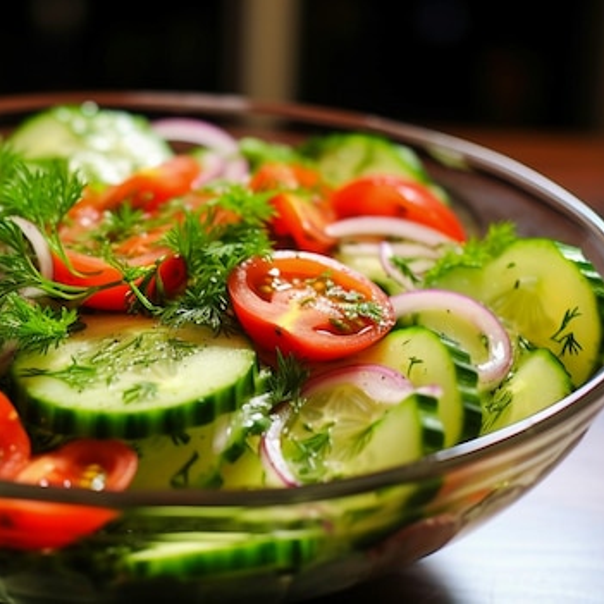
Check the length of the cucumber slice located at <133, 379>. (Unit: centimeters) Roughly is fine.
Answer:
4 cm.
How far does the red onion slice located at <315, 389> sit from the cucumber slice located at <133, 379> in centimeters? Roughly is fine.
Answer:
4 cm.
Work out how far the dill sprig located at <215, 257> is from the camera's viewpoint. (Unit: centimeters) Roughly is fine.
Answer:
41 cm.
